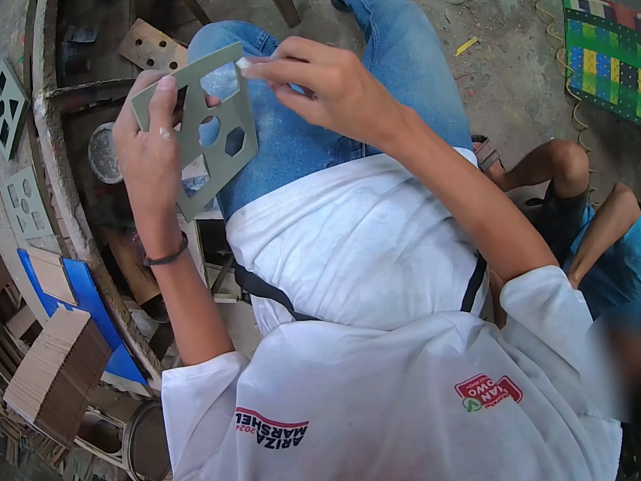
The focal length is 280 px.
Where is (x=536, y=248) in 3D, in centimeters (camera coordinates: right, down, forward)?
(21.6, 0.8, 22.2)

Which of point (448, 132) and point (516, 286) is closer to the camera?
point (516, 286)

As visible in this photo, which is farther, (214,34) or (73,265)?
(73,265)

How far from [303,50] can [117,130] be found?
6.05 inches

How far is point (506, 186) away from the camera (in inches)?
29.97

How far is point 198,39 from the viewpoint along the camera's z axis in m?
0.295

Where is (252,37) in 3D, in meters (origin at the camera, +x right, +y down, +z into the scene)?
(-0.094, -0.284, 0.311)

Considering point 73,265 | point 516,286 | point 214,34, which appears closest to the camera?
point 516,286

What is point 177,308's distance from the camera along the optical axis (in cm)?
24.5

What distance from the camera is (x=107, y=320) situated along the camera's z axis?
39.3cm

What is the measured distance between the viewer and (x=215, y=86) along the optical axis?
293mm

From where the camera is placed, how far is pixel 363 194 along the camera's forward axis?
0.982 ft

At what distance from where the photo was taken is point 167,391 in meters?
0.265

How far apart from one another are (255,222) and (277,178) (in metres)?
0.056

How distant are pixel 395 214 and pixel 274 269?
14.7 centimetres

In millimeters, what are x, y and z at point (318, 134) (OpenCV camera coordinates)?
(-2, -120, 306)

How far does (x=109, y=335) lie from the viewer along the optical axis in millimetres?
419

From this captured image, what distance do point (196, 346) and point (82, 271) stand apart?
265mm

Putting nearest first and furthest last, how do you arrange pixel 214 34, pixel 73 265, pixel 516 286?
pixel 516 286 < pixel 214 34 < pixel 73 265

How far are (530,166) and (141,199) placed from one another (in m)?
0.850

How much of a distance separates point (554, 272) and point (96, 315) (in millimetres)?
684

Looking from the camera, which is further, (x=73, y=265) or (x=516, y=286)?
(x=73, y=265)

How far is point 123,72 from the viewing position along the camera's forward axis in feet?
1.430
